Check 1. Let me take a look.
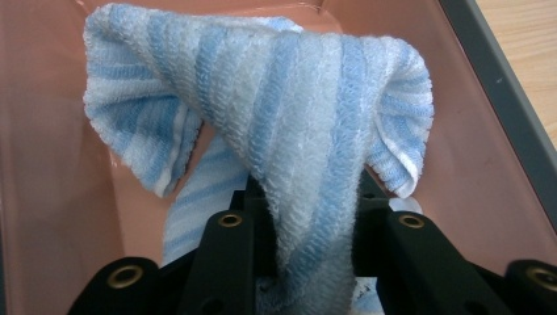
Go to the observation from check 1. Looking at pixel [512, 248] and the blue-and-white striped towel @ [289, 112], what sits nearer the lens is the blue-and-white striped towel @ [289, 112].
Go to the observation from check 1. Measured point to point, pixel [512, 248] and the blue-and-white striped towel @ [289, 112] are 0.130 meters apart.
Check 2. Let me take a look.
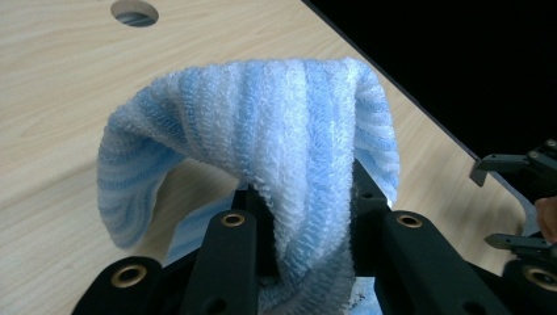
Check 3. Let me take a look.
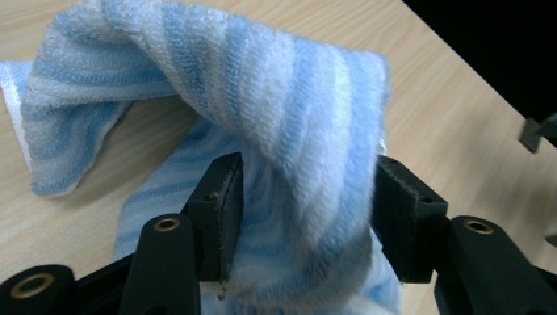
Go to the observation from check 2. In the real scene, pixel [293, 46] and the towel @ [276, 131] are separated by 0.360 meters, point to point.
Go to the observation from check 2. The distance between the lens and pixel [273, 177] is 0.080 meters.
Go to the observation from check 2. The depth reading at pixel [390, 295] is 0.067 meters.
